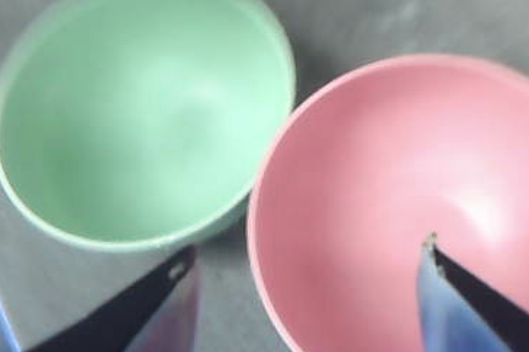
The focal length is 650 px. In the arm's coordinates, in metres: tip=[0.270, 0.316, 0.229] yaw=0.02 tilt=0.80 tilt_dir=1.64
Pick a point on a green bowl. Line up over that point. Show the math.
Green bowl: pixel (145, 94)
Spot straight below the gripper: (321, 342)
Gap right in the image ≈ -0.103 m
Gap up in the image ≈ 0.144 m
Image right, in the arm's axes = (cos(yaw), sin(yaw)) = (cos(0.02), sin(0.02)) = (1.000, 0.020)
Image up, in the arm's axes = (-sin(yaw), cos(yaw)) = (-0.020, 1.000)
Move = gap right × image right + gap up × image up = -0.103 × (1.000, 0.020) + 0.144 × (-0.020, 1.000) = (-0.106, 0.142) m
Target = tip + move = (0.270, 0.316) + (-0.106, 0.142) = (0.164, 0.458) m
Length of the move = √((-0.106)² + 0.142²) = 0.177 m
Lined up already (within 0.02 m)? 0.177 ≥ 0.02, so no
